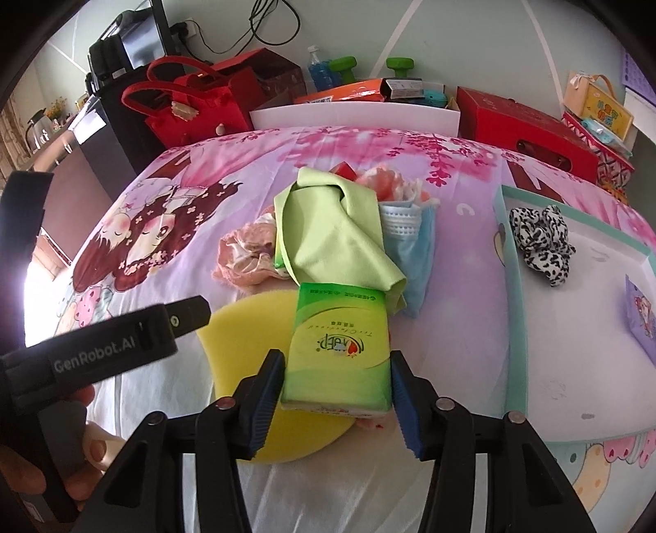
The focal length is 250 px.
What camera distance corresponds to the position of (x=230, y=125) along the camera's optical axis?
426 millimetres

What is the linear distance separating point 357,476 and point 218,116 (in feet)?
2.007

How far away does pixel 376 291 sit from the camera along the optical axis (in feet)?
0.417

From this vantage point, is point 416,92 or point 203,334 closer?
point 203,334

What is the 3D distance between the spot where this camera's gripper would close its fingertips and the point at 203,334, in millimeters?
81

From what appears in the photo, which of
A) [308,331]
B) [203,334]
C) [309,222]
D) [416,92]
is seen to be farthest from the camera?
[416,92]

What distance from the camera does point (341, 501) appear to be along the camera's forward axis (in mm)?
104

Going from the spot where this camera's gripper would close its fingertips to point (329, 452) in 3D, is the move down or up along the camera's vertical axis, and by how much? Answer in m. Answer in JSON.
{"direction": "down", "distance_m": 0.056}

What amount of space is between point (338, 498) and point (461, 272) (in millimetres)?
178

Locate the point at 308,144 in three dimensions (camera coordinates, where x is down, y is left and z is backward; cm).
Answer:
(-21.3, 3.4, -32.6)

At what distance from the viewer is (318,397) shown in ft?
0.312

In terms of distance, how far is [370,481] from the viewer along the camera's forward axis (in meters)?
0.109

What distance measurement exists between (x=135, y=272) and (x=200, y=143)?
35.4cm

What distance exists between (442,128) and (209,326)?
442mm

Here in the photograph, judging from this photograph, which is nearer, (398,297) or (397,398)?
(397,398)

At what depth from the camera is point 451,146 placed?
0.294 meters

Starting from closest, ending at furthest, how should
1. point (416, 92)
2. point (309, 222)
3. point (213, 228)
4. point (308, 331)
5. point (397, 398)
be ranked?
point (397, 398), point (308, 331), point (309, 222), point (213, 228), point (416, 92)

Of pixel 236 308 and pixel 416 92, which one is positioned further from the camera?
pixel 416 92

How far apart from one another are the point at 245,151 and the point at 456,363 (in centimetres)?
40.5

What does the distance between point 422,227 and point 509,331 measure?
0.318 ft

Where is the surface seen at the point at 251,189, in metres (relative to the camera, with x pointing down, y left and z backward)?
(-0.119, 0.095, -0.272)

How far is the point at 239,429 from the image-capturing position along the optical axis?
0.067 meters

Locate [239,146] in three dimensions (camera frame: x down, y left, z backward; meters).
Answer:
(-0.254, 0.164, -0.372)

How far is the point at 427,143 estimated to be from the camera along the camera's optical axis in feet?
0.983

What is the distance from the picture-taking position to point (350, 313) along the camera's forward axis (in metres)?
0.118

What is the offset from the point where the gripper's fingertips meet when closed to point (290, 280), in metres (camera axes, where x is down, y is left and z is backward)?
(-0.044, 0.033, -0.061)

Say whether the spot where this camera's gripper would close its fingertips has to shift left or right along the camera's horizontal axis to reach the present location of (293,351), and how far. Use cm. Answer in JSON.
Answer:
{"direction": "left", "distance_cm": 1.8}
